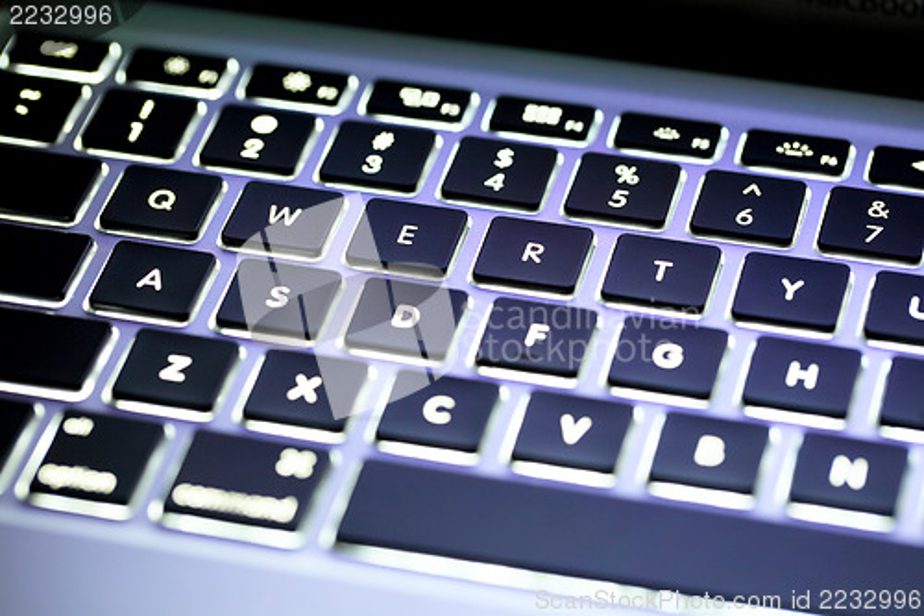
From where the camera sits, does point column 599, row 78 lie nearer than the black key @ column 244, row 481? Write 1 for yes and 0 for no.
0

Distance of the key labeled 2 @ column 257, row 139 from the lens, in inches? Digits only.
10.9

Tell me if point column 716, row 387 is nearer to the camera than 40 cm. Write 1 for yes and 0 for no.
1

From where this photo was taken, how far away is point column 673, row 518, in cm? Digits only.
23.7

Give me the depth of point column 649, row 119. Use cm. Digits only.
27.7

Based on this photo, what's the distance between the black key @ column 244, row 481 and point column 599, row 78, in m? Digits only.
0.084

